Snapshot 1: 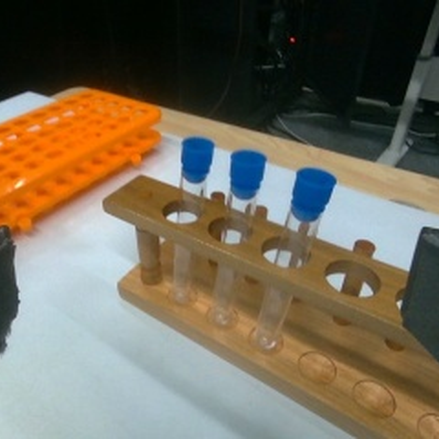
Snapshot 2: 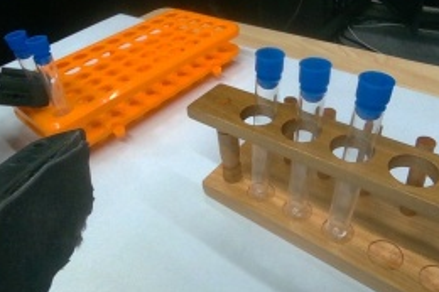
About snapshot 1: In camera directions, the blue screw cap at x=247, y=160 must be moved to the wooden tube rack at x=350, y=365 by 6.3 cm right, 10.6 cm down and 3.6 cm forward.
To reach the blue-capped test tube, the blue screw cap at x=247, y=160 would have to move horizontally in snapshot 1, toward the right.
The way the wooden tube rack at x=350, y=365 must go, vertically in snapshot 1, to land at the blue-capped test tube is up.
